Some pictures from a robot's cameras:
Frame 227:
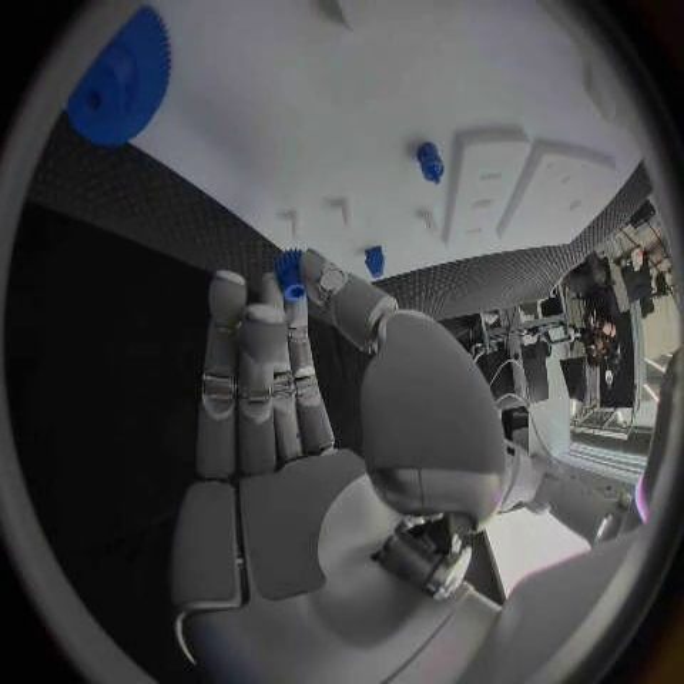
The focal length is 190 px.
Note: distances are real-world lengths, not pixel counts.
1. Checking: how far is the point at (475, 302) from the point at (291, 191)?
around 49.9 cm
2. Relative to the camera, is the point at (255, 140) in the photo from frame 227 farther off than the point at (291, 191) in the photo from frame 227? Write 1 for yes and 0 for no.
0
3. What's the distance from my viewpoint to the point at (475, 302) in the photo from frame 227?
around 42.2 cm
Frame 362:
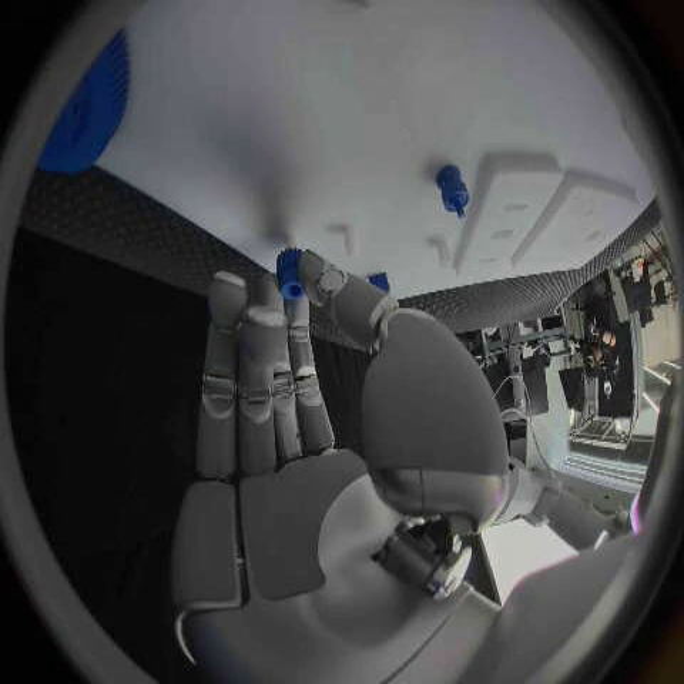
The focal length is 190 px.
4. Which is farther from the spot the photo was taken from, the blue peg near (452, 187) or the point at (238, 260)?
the point at (238, 260)
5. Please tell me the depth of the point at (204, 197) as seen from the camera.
around 7.7 cm
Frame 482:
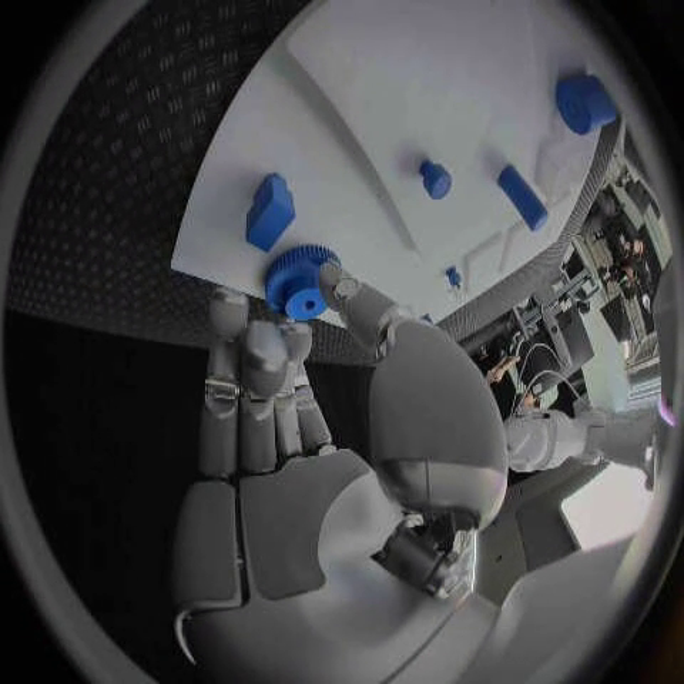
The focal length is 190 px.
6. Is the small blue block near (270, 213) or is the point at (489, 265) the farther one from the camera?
the point at (489, 265)
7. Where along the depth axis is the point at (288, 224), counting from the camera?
around 7.3 cm
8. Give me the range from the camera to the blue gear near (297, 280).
around 12.4 cm
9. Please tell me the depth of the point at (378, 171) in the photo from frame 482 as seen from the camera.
around 7.6 cm
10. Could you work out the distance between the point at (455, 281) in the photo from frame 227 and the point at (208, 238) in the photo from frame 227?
around 36.0 cm
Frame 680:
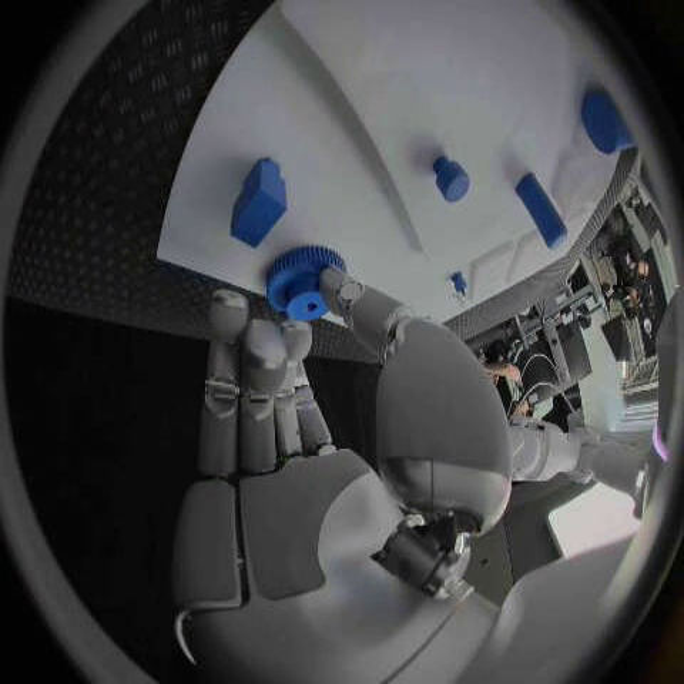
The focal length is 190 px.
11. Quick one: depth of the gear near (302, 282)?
around 11.9 cm
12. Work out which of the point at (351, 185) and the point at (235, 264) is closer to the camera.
the point at (351, 185)
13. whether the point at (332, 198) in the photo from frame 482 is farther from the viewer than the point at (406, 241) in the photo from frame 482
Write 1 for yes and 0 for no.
0
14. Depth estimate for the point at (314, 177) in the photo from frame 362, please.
around 8.1 cm
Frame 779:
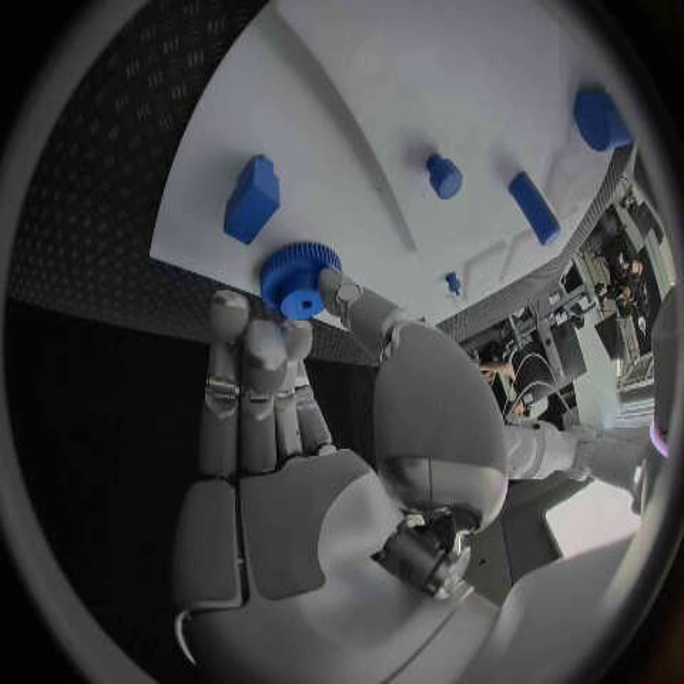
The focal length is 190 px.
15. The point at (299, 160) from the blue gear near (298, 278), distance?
around 5.6 cm
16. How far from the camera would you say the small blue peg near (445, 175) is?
around 5.9 cm
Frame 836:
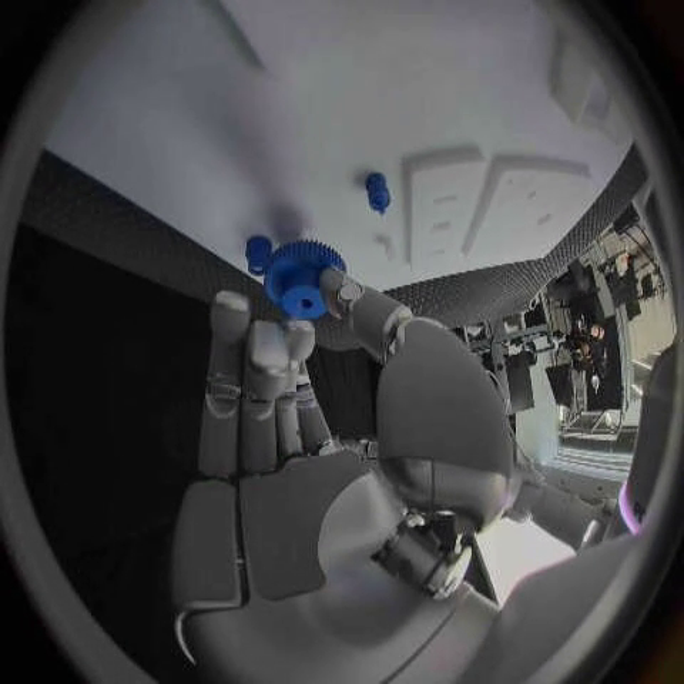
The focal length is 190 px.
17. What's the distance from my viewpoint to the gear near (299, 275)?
around 11.5 cm
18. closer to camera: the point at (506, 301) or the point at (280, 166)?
the point at (280, 166)
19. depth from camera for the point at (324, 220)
around 13.6 cm
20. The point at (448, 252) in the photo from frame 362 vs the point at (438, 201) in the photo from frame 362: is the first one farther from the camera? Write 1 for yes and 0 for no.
1
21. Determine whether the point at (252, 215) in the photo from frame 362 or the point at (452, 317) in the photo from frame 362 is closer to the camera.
the point at (252, 215) in the photo from frame 362
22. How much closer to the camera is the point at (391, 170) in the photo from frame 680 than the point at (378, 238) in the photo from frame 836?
9.5 cm
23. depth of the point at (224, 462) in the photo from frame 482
around 6.9 cm
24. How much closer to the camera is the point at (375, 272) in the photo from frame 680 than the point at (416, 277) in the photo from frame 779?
2.3 cm
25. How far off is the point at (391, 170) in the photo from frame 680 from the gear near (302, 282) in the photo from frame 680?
around 7.4 cm
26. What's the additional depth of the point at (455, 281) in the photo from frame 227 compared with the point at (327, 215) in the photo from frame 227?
around 14.8 cm
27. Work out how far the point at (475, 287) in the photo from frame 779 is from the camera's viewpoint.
around 21.9 cm
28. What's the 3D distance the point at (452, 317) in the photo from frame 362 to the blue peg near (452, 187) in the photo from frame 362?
around 34.3 cm
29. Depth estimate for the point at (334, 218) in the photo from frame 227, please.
around 15.1 cm
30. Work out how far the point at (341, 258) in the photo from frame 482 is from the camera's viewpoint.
around 14.0 cm
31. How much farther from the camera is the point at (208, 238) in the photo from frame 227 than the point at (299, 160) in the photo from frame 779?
7.7 cm
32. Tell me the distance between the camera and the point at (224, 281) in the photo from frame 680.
around 12.1 cm
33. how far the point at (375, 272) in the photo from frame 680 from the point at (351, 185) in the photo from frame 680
around 7.7 cm
